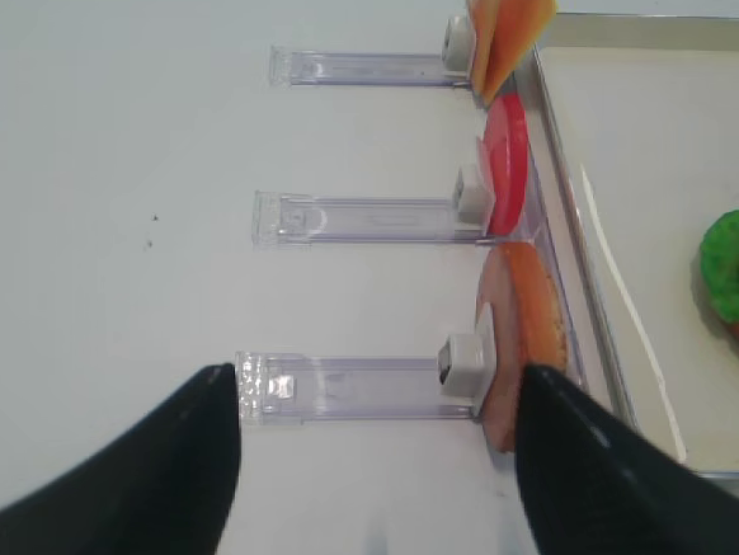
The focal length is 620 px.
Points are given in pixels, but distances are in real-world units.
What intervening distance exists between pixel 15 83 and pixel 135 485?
12.49 inches

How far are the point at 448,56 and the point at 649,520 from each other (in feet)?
0.953

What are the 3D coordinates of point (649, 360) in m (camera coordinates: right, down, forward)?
(0.113, 0.033, 0.253)

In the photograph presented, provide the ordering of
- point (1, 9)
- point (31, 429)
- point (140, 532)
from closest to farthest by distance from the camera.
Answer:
point (140, 532), point (31, 429), point (1, 9)

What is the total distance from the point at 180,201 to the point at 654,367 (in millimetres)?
214

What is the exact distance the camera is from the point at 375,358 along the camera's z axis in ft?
0.807

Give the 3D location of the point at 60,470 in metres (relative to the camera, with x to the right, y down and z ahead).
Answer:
(-0.107, 0.067, 0.223)

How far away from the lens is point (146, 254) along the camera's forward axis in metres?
0.269

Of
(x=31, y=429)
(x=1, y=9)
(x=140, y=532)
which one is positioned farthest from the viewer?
(x=1, y=9)

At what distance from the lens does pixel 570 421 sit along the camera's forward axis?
0.095 metres

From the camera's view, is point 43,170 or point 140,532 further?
point 43,170

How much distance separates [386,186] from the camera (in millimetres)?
290

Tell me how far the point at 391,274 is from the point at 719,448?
0.459ft

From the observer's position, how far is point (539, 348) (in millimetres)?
185

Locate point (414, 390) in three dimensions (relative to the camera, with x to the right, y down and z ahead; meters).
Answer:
(0.017, 0.043, 0.241)

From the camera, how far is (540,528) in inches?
4.29

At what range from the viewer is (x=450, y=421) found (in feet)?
0.776

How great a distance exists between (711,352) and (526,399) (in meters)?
0.179

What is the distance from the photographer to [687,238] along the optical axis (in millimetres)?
283

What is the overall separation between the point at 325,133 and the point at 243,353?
0.396 ft

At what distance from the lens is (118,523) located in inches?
2.71

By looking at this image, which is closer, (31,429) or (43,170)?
(31,429)

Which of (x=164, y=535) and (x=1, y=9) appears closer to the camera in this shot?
(x=164, y=535)
